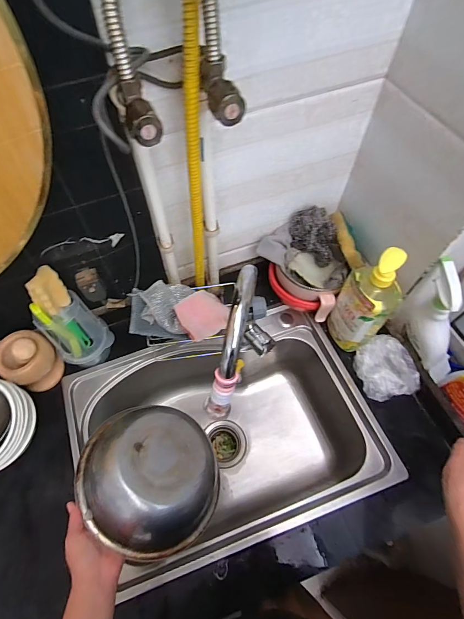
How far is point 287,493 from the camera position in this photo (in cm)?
75.1

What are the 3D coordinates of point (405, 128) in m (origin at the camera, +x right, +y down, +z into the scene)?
(0.264, -0.278, 0.550)

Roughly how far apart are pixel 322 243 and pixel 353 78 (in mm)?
286

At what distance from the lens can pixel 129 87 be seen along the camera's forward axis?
33.8 centimetres

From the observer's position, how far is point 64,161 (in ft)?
1.512

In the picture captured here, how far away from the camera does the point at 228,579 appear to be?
576 mm

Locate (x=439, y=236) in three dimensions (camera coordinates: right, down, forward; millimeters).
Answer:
(321, -113, 557)

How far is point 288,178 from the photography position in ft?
2.129

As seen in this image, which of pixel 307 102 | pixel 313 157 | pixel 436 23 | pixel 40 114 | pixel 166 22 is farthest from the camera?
pixel 313 157

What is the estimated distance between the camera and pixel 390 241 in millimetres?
652

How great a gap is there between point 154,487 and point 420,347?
54.4 centimetres

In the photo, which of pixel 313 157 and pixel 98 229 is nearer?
pixel 98 229

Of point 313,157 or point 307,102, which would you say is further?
point 313,157

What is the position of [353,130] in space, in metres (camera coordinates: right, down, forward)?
(0.207, -0.308, 0.612)

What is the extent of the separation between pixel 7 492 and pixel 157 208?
1.975ft

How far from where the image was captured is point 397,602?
0.921 m

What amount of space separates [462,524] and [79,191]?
684mm

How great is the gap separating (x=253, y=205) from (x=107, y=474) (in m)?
0.525

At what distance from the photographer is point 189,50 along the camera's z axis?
1.169 ft

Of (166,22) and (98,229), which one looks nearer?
(166,22)

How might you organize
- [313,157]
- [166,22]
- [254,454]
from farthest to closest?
1. [254,454]
2. [313,157]
3. [166,22]

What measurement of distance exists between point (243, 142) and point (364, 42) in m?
0.204

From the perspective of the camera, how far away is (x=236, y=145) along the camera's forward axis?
0.554m
